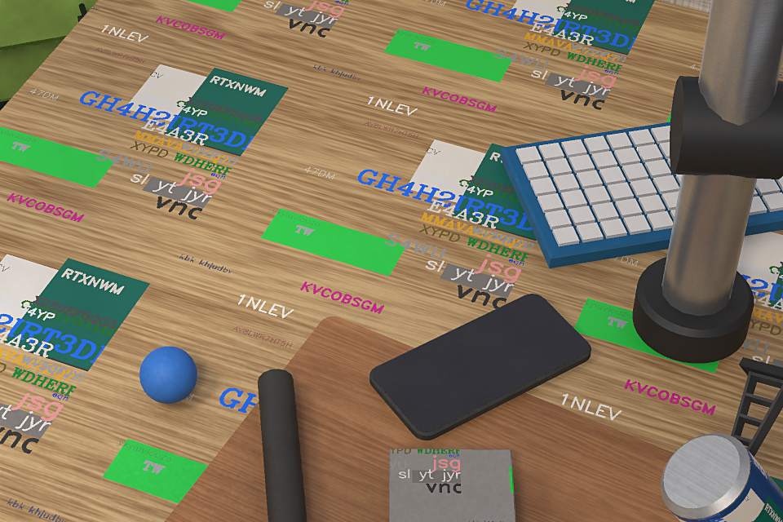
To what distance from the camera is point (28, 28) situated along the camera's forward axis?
2.27m

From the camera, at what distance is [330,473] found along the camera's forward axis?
115.5 cm

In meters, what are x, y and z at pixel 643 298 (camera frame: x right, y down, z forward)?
(0.180, 0.027, 1.230)

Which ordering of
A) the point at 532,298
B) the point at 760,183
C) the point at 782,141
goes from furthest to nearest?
the point at 760,183, the point at 532,298, the point at 782,141

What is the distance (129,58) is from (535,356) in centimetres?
47.5

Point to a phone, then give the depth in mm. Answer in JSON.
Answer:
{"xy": [479, 366], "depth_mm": 1215}

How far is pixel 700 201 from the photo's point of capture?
1.15 meters

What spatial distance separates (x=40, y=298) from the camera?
1267 mm

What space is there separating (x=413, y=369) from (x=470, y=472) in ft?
0.38

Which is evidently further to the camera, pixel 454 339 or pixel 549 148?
pixel 549 148

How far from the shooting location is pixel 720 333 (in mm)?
1209

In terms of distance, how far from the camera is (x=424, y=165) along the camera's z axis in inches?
54.26

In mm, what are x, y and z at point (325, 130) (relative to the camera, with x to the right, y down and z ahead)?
(-54, -106, 1407)

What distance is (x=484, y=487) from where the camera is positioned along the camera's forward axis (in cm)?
111.3

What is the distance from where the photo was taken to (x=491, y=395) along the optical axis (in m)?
1.20

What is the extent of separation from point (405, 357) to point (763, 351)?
259 millimetres

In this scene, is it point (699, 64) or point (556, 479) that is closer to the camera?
point (556, 479)

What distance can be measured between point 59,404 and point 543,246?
1.241 ft
